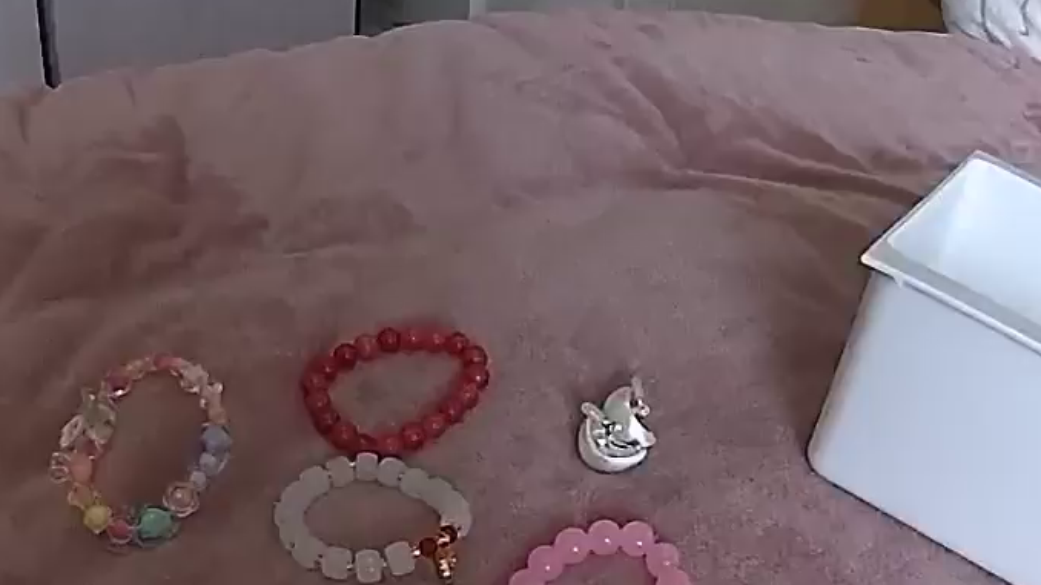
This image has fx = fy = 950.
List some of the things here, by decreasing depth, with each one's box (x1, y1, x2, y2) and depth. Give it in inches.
1. red bead bracelet: [301, 327, 491, 456]; 14.1 in
2. multicolored bead bracelet: [49, 356, 233, 550]; 12.2 in
3. white bead bracelet: [275, 451, 471, 585]; 11.9 in

